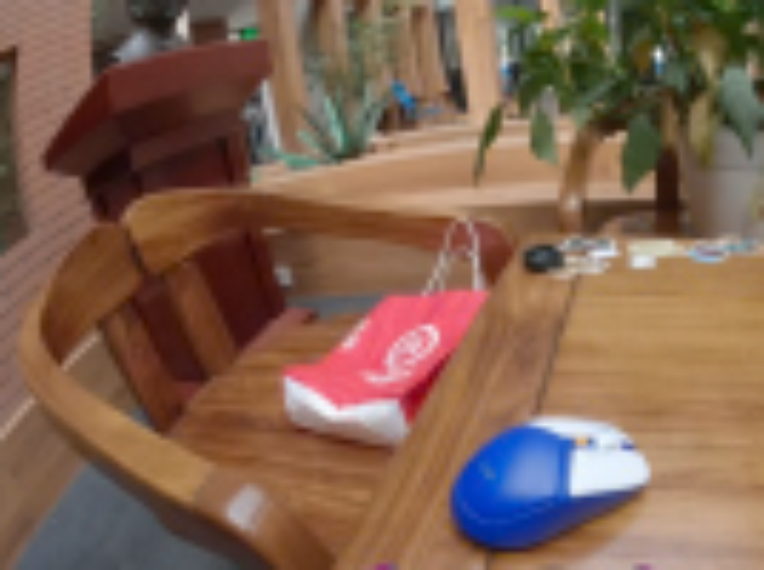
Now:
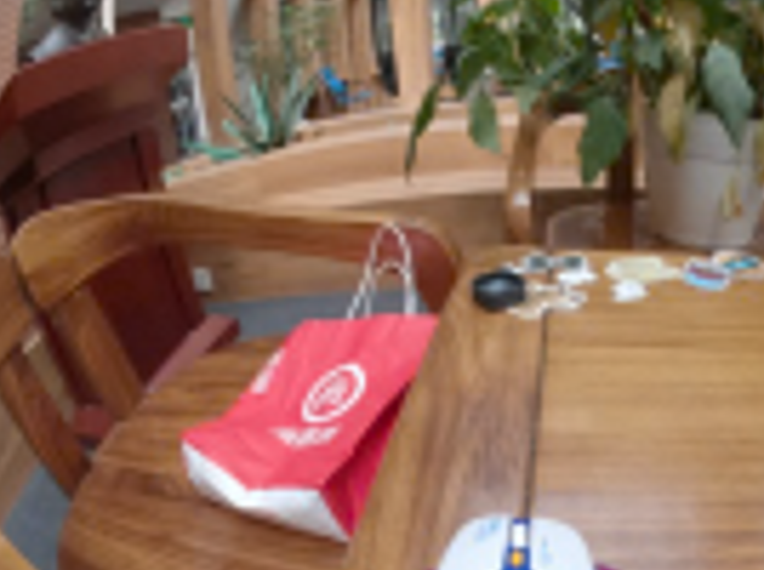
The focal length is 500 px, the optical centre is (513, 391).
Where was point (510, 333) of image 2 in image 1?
[547, 289]
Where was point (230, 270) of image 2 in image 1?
[309, 269]
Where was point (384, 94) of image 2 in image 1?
[454, 110]
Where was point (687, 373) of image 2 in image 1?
[675, 312]
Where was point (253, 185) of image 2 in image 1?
[332, 191]
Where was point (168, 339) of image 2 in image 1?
[250, 325]
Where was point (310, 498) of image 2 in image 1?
[391, 408]
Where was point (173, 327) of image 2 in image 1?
[256, 315]
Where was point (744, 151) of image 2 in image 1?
[762, 160]
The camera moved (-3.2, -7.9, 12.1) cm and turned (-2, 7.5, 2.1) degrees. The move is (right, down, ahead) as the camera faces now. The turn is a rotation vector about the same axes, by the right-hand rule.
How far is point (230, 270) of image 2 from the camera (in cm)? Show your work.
Same point in image 1: (309, 269)
Lens distortion: too large to triangulate
Depth ≈ 165.1 cm
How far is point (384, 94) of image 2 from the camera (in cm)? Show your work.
Same point in image 1: (454, 110)
Lens distortion: too large to triangulate
Depth ≈ 514.9 cm
